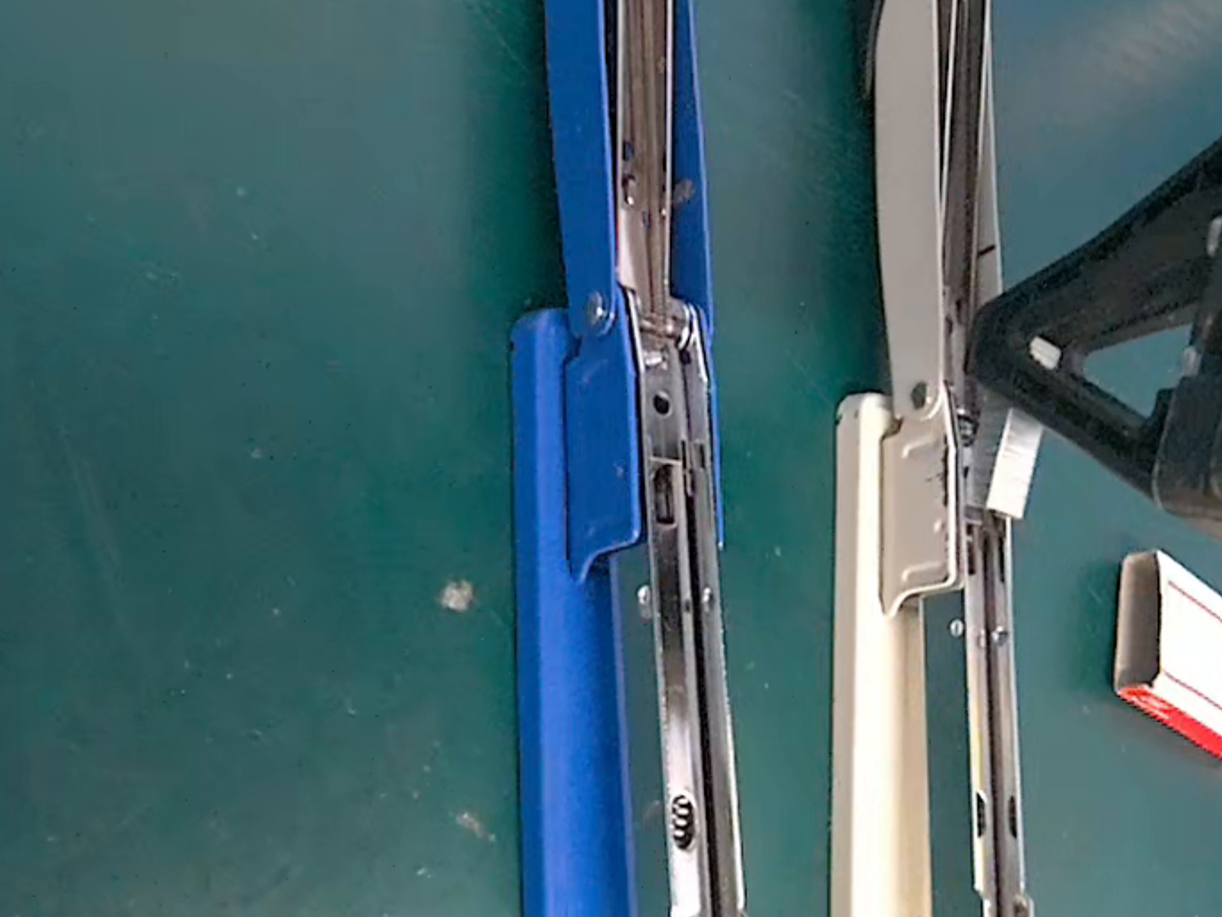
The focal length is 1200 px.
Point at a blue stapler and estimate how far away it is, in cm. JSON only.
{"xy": [631, 848], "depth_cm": 20.9}
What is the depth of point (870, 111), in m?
0.299
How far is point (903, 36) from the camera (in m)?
0.279
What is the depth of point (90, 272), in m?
0.185
